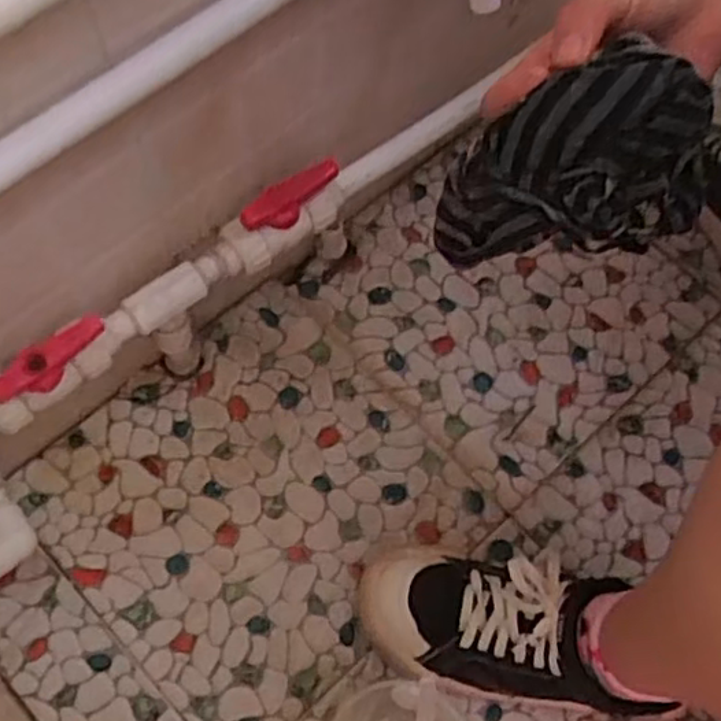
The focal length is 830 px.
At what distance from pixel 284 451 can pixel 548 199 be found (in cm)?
41.3

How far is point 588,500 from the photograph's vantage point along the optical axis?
70.8 centimetres

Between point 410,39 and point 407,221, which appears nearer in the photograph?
point 410,39

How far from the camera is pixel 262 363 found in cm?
73.6

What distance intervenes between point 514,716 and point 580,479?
0.678 ft

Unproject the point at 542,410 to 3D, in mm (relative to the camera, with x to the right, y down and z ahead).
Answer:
(162, 45, 738)

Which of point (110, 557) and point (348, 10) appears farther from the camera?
point (110, 557)

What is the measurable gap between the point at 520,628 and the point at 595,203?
0.356m

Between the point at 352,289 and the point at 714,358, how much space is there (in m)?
0.340

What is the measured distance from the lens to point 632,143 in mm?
325

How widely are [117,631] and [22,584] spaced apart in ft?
0.279

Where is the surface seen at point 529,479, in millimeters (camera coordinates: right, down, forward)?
(146, 102, 710)

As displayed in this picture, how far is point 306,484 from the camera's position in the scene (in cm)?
69.5

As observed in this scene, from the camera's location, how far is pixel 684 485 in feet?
2.350

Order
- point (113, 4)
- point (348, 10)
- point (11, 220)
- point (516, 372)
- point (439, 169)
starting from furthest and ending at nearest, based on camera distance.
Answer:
1. point (439, 169)
2. point (516, 372)
3. point (348, 10)
4. point (11, 220)
5. point (113, 4)

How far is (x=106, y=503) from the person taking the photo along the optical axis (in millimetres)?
674

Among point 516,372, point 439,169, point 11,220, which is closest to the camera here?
point 11,220

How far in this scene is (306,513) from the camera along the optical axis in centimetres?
68.4

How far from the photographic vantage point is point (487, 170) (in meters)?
0.363

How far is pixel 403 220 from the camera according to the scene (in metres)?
0.812

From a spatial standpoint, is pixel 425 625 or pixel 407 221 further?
pixel 407 221

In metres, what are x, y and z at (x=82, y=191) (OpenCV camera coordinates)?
(-0.168, -0.102, 0.512)

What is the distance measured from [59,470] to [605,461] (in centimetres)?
46.5
